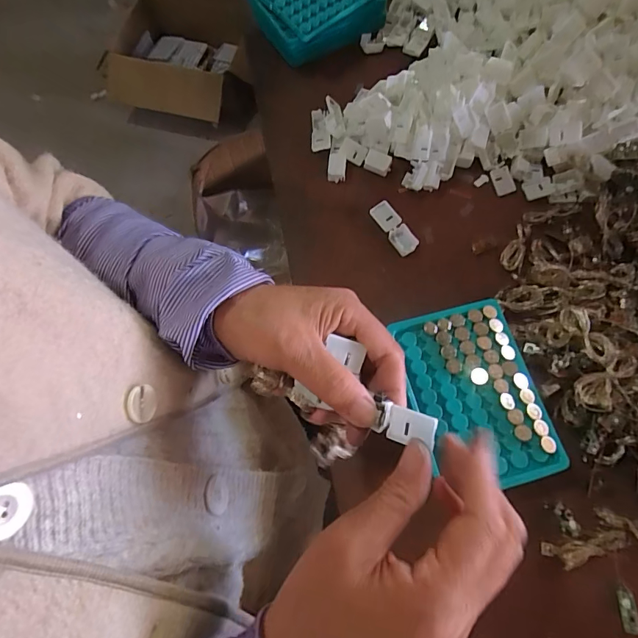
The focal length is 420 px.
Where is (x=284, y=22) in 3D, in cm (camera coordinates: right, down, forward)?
(-3.7, -32.7, 43.8)

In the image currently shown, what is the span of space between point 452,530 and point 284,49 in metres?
0.489

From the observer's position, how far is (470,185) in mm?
419

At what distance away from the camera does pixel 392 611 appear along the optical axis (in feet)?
0.607

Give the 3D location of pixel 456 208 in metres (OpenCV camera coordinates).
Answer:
(0.139, -0.112, 0.409)

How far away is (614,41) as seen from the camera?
1.259 feet

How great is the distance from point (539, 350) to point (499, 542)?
0.585 ft

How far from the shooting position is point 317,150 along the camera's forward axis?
0.424m

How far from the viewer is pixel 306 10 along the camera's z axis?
0.429 m

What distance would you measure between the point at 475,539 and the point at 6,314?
241 mm

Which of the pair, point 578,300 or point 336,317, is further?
point 578,300

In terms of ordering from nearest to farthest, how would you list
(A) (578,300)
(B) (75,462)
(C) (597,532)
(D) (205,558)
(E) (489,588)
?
(E) (489,588)
(B) (75,462)
(D) (205,558)
(C) (597,532)
(A) (578,300)

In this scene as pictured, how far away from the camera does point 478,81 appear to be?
40.0 cm

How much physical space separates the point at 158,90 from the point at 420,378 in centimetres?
141.0

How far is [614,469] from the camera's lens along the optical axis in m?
0.325

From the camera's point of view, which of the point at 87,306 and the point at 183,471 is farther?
the point at 183,471

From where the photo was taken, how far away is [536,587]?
0.307m

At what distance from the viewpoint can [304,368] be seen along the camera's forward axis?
0.246 meters

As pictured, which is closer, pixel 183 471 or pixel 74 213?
pixel 183 471

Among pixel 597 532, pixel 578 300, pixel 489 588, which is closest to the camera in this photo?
pixel 489 588

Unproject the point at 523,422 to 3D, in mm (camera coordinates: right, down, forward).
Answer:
(150, 74, 307)

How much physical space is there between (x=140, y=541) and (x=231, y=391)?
0.154 m

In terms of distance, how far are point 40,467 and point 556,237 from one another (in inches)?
16.65
